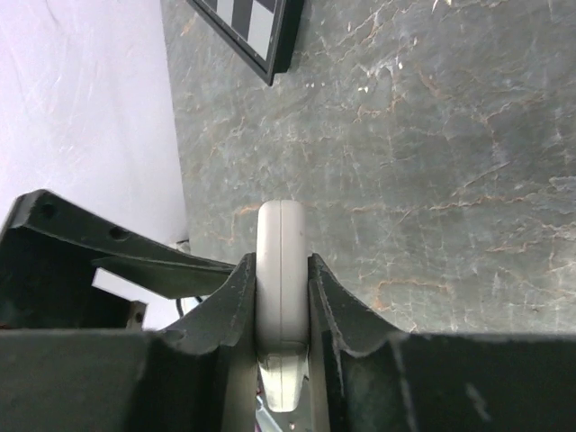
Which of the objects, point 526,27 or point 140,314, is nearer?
point 526,27

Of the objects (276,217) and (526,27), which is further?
(526,27)

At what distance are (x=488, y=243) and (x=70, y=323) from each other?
216mm

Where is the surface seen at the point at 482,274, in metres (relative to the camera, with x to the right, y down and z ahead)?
(0.104, 0.031, 0.208)

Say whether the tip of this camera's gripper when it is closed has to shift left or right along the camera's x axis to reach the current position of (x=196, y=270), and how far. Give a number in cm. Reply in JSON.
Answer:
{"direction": "left", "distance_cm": 4.6}

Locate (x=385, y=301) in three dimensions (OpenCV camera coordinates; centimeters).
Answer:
(7.0, 6.2, 27.9)

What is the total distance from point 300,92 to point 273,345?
0.254 meters

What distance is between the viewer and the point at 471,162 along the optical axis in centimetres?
20.1

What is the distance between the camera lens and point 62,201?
0.619 feet

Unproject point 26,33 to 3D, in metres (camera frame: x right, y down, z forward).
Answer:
(-0.388, -0.270, 0.572)

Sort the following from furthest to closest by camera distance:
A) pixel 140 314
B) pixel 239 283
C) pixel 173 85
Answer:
pixel 173 85, pixel 140 314, pixel 239 283

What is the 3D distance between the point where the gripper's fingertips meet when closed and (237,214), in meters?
0.343

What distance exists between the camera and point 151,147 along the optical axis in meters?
0.705

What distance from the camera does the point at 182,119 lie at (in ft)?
1.965

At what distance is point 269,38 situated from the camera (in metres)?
0.305

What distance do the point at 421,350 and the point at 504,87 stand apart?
185 mm

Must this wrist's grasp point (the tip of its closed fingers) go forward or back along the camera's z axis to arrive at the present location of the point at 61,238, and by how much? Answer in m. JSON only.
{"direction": "forward", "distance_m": 0.033}

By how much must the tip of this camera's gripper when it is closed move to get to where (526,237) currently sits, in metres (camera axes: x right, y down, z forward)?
(0.115, -0.007, 0.035)

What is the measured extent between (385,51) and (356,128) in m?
0.053

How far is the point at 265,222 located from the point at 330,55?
0.637 ft

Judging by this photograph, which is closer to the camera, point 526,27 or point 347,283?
point 526,27

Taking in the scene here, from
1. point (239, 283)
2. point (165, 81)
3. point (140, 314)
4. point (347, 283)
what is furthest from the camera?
point (165, 81)

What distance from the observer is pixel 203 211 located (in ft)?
1.958

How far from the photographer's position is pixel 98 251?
0.624ft

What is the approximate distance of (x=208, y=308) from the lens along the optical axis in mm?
91

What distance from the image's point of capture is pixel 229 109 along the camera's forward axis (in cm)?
44.5

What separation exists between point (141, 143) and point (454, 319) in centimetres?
62.0
